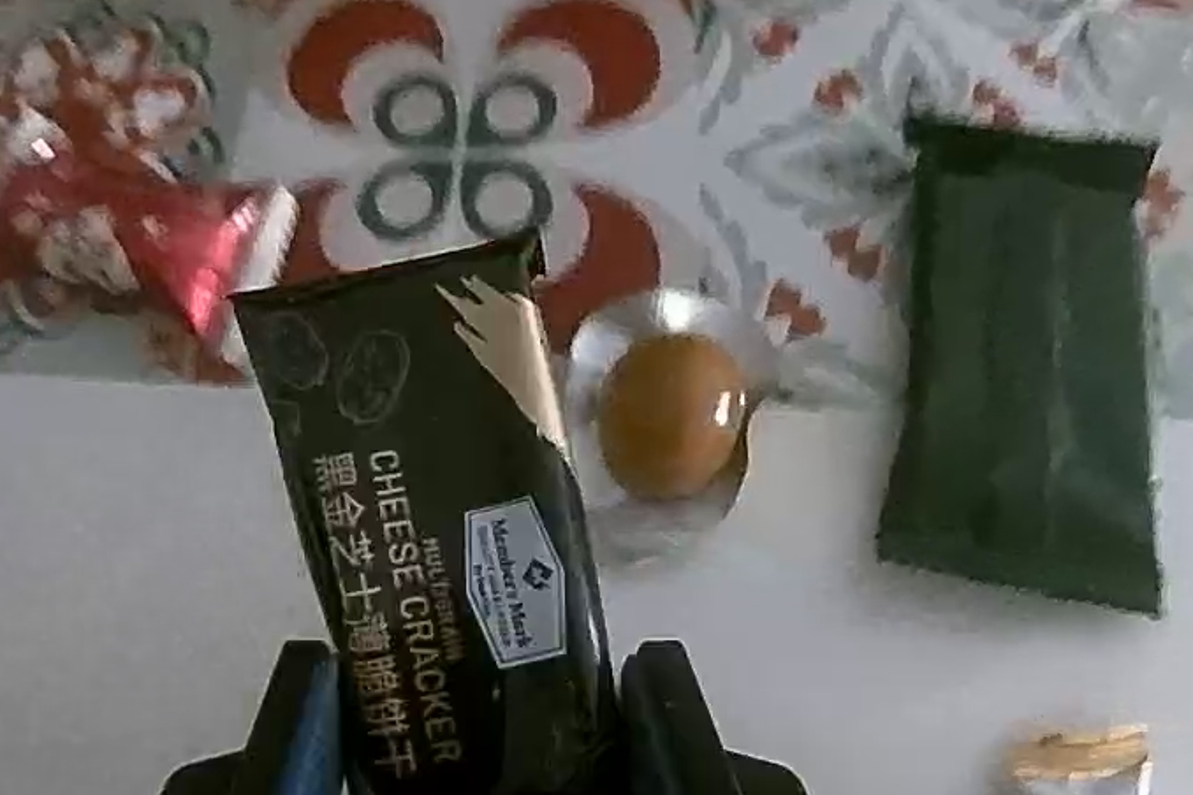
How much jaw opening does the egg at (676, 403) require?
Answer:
2.3 cm
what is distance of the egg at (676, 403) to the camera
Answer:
16.7 cm
